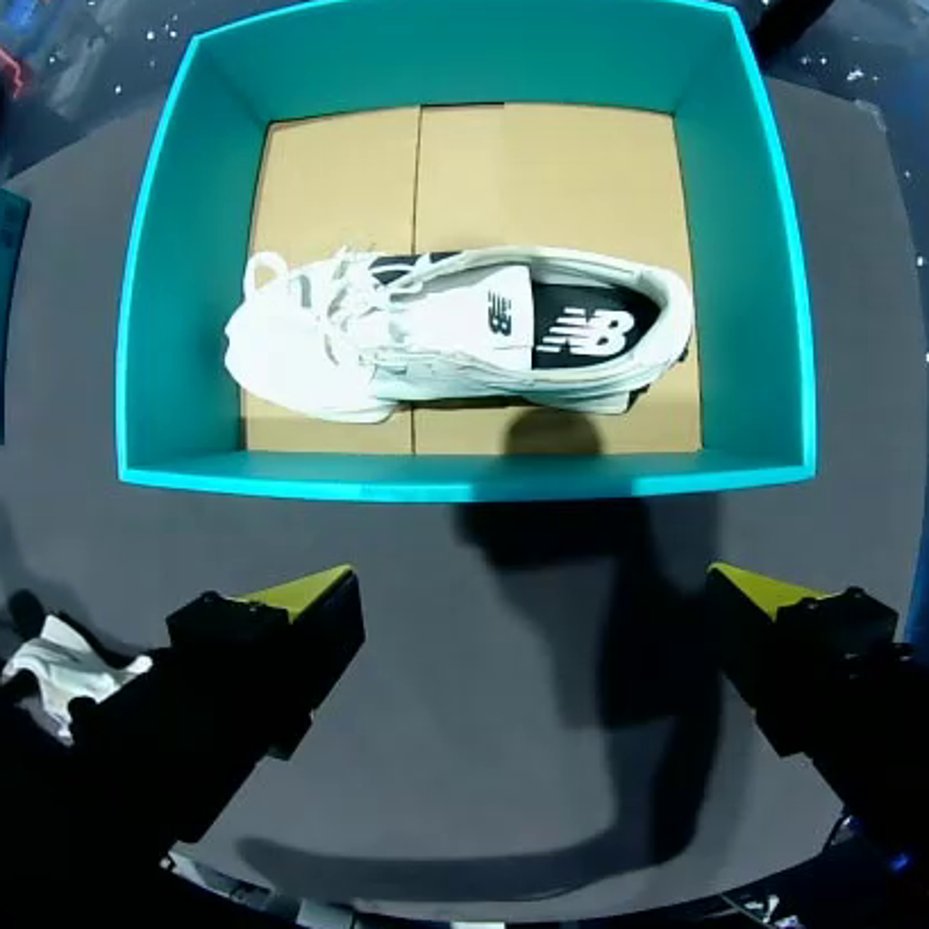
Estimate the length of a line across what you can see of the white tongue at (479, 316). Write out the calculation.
Actual size ≈ 6.9 cm
Opposite edges: (398, 316), (532, 316)
Apparent size = 532 - 398 = 134 px
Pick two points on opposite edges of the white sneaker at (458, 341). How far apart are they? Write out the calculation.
Actual size ≈ 7.6 cm
Opposite edges: (457, 253), (459, 399)
Apparent size = √((459 - 457)² + (399 - 253)²) = 146 px
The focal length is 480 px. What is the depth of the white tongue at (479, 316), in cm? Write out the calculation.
Depth = focal length × actual size / apparent size = 480 × 6.9 / 134 = 24.7 cm
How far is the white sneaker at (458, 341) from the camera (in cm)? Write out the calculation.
Depth = focal length × actual size / apparent size = 480 × 7.6 / 146 = 25.0 cm
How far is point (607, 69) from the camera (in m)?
0.294
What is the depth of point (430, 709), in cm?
33.3
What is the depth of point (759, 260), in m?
0.248
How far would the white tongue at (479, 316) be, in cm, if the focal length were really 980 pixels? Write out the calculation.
Depth = focal length × actual size / apparent size = 980 × 6.9 / 134 = 50.5 cm
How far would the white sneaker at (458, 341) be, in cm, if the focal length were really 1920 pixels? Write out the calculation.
Depth = focal length × actual size / apparent size = 1920 × 7.6 / 146 = 99.9 cm
